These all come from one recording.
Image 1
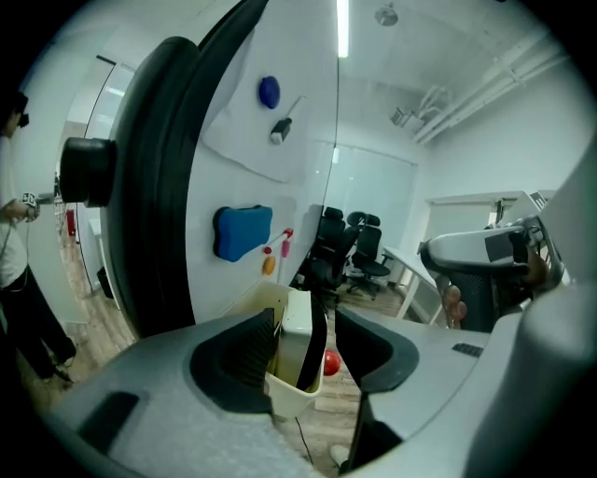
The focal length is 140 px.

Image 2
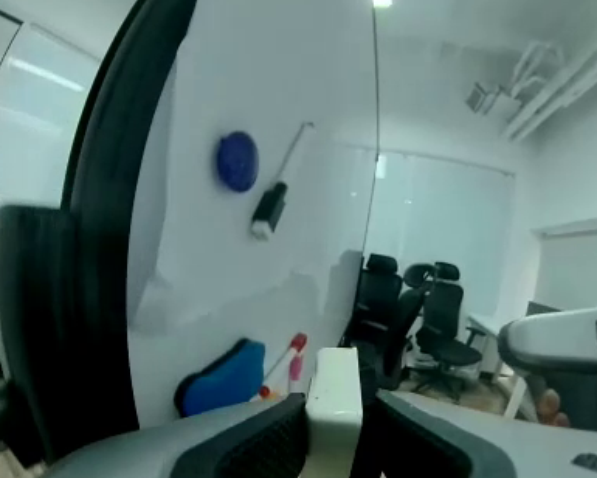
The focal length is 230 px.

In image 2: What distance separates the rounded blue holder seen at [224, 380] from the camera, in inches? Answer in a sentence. The estimated depth of the rounded blue holder seen at [224, 380] from the camera is 4.5 inches.
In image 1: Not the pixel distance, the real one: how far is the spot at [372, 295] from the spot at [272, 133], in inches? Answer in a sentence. The distance from the spot at [372, 295] to the spot at [272, 133] is 103.2 inches.
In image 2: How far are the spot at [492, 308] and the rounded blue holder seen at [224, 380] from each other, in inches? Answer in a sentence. The estimated distance from the rounded blue holder seen at [224, 380] to the spot at [492, 308] is 111.7 inches.
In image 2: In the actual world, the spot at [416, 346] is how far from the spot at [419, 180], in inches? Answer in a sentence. The direct distance between the spot at [416, 346] and the spot at [419, 180] works out to 68.0 inches.
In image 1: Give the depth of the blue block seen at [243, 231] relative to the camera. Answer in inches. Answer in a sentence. From where the picture was taken, the blue block seen at [243, 231] is about 4.3 inches away.
